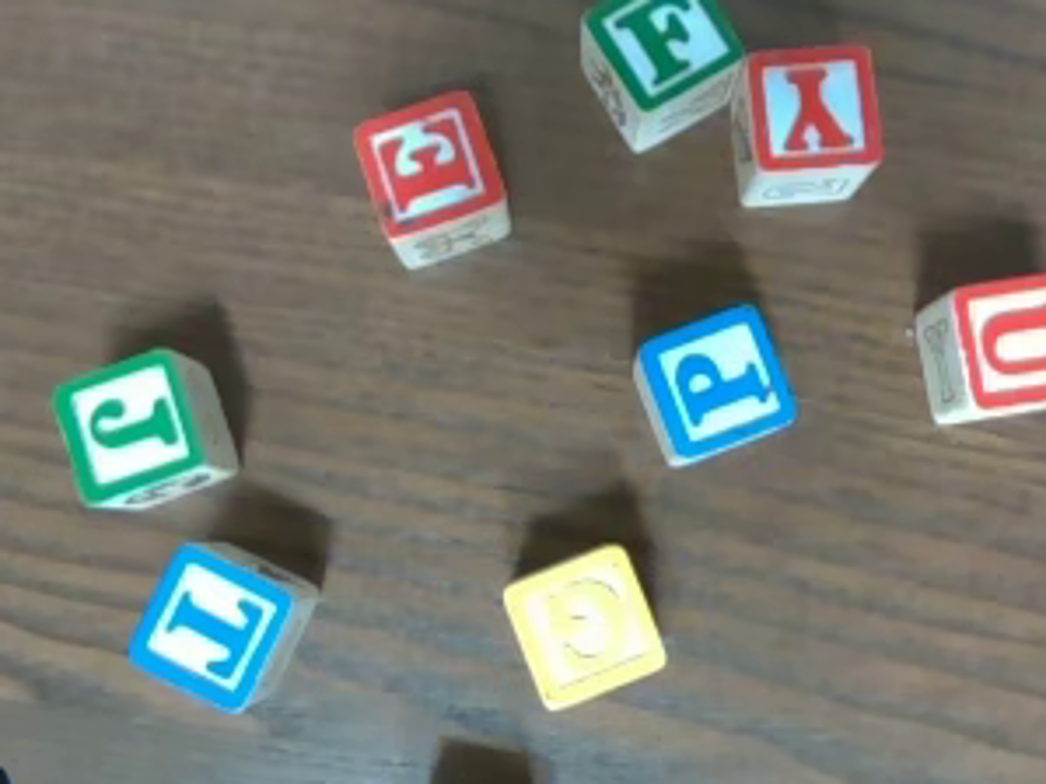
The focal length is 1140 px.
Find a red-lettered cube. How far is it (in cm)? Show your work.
Location: (421, 145)
Edges: (372, 202), (491, 160)
Size in the image = sqrt((491 - 372)**2 + (202 - 160)**2) = 126 px
True size ~ 3.0 cm
Distance from the camera = focal length * true size / size in the image = 1140 * 3.0 / 126 = 27.1 cm
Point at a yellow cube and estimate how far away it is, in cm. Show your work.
Location: (575, 603)
Edges: (559, 563), (609, 687)
Size in the image = sqrt((609 - 559)**2 + (687 - 563)**2) = 134 px
True size ~ 3.0 cm
Distance from the camera = focal length * true size / size in the image = 1140 * 3.0 / 134 = 25.5 cm
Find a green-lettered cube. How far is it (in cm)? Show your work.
Location: (141, 407)
Edges: (70, 455), (219, 405)
Size in the image = sqrt((219 - 70)**2 + (455 - 405)**2) = 157 px
True size ~ 3.6 cm
Distance from the camera = focal length * true size / size in the image = 1140 * 3.6 / 157 = 26.1 cm
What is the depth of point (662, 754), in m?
0.288
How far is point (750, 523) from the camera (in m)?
0.293
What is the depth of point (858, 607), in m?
0.291
